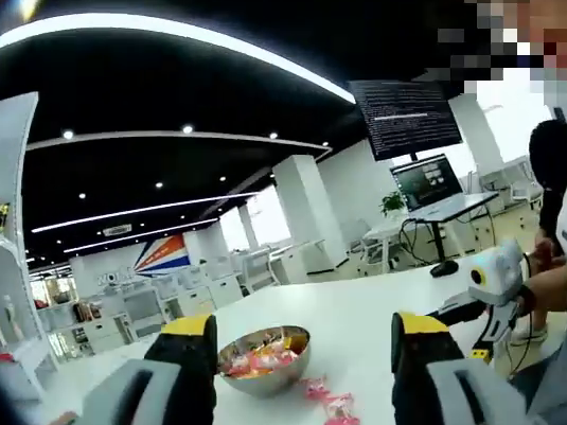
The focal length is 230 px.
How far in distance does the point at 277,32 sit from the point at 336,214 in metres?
4.526

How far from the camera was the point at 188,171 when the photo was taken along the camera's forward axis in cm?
419.2

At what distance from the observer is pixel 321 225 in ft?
14.752

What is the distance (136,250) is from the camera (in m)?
6.002

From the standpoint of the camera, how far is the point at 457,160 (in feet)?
11.121

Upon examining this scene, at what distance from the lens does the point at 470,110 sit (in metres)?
3.019

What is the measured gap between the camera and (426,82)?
2.733 feet

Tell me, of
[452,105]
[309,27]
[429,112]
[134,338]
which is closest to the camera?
[429,112]

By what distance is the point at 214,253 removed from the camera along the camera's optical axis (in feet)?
20.101

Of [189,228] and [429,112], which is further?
[189,228]

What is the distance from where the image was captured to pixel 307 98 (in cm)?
315.1

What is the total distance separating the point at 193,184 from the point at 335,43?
4.124 m

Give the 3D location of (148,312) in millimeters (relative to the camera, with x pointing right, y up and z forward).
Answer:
(-1393, -1001, 1810)

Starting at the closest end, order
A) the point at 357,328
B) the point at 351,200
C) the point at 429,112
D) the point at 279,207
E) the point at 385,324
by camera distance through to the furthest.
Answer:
the point at 385,324, the point at 357,328, the point at 429,112, the point at 351,200, the point at 279,207

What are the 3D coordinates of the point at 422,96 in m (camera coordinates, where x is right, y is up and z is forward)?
(0.660, 0.565, 0.823)

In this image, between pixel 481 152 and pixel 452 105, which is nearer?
pixel 481 152

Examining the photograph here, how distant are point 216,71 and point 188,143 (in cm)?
152.3

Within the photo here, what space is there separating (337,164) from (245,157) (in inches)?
92.07

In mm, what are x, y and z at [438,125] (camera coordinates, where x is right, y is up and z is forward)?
(735, 422, 826)

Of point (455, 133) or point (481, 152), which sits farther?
point (481, 152)

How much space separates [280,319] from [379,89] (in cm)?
101.0

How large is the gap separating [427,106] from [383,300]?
2.971ft

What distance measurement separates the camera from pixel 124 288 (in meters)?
1.707
